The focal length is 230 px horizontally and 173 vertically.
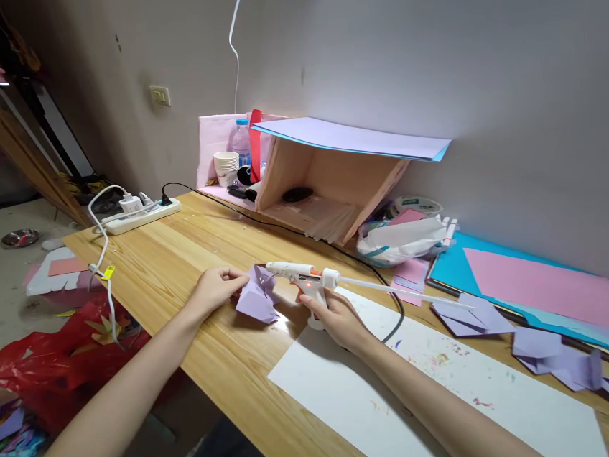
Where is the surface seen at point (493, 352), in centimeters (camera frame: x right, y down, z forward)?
(24.4, 22.6, 40.0)

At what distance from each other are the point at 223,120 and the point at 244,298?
21.73 inches

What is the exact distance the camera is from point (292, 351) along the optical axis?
1.009 feet

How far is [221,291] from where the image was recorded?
293 millimetres

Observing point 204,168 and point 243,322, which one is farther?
point 204,168

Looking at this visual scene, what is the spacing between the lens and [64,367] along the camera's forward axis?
450mm

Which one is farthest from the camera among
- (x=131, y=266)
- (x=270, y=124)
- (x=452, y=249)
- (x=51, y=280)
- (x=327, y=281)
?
(x=51, y=280)

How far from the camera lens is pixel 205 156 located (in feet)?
1.83

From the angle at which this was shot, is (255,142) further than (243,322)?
Yes

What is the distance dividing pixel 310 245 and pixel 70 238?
51.6 centimetres

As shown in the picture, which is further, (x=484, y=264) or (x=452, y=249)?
(x=484, y=264)

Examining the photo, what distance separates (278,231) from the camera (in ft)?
1.73

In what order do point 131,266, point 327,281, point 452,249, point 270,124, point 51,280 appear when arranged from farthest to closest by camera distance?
1. point 51,280
2. point 452,249
3. point 270,124
4. point 131,266
5. point 327,281

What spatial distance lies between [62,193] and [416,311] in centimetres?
157.0

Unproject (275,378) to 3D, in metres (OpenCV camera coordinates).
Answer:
(-0.036, 0.242, 0.277)

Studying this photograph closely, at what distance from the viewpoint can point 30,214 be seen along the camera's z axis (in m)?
1.18

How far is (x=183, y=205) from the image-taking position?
0.55m

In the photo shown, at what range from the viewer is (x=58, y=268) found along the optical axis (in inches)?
26.64

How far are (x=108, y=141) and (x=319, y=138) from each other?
4.990ft

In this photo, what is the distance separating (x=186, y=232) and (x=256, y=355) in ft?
1.09

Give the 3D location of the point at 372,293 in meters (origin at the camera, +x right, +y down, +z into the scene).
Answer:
(0.104, 0.143, 0.424)

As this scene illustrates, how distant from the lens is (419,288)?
46.4 cm

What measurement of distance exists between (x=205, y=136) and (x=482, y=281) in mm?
945
